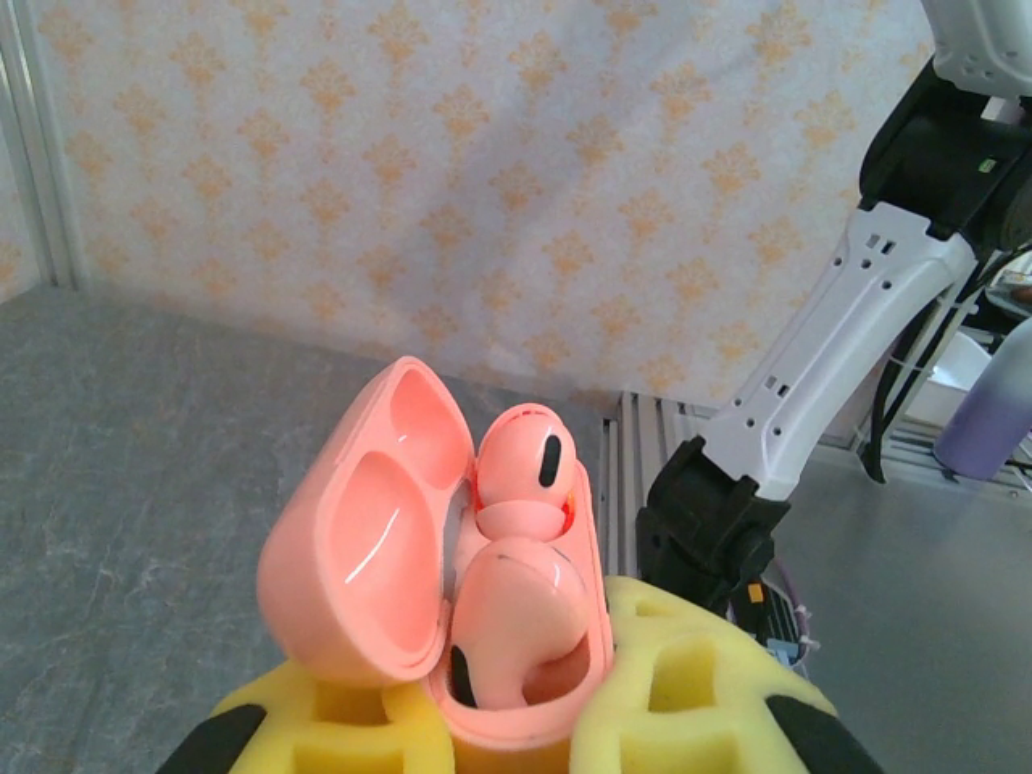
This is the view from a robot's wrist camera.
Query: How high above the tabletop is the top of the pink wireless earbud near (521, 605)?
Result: 35.3 cm
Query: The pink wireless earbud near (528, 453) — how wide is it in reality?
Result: 1.4 cm
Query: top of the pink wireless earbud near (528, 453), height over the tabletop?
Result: 35.0 cm
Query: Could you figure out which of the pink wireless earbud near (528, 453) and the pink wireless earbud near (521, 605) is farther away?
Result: the pink wireless earbud near (528, 453)
